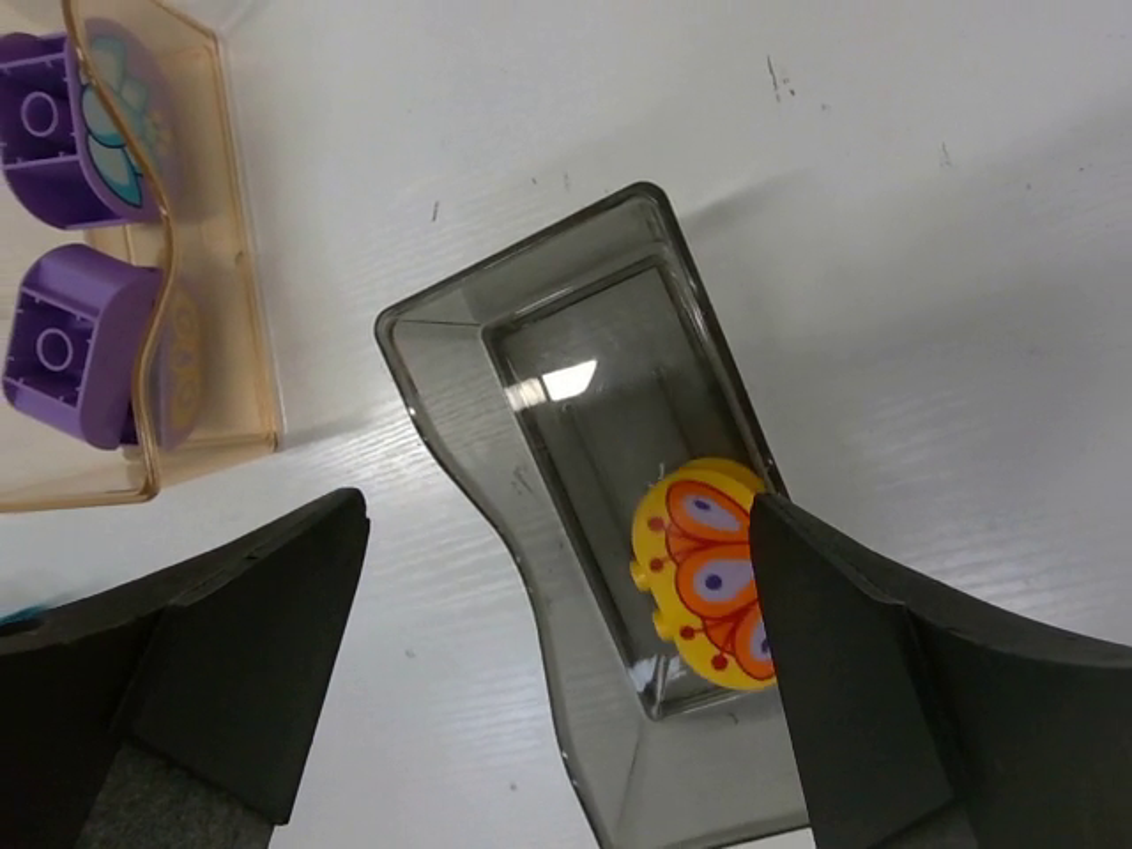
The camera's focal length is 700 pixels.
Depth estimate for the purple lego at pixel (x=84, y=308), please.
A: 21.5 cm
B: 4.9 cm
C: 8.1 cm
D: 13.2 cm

A

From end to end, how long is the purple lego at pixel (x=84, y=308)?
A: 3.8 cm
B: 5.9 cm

B

